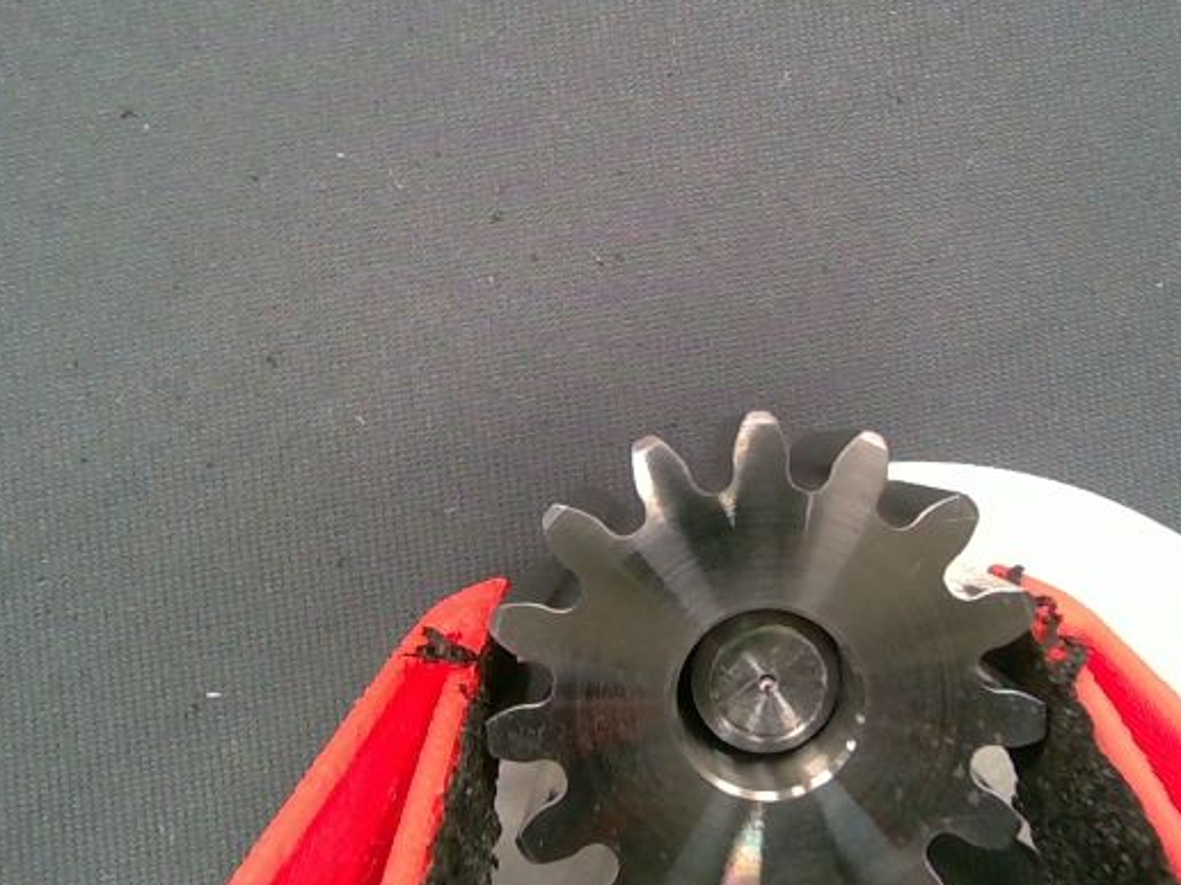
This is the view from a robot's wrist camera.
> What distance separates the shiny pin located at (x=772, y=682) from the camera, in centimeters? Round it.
I'd say 8 cm.
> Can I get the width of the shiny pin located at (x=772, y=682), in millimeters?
I'd say 13 mm.
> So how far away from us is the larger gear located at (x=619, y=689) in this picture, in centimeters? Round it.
7 cm or so.
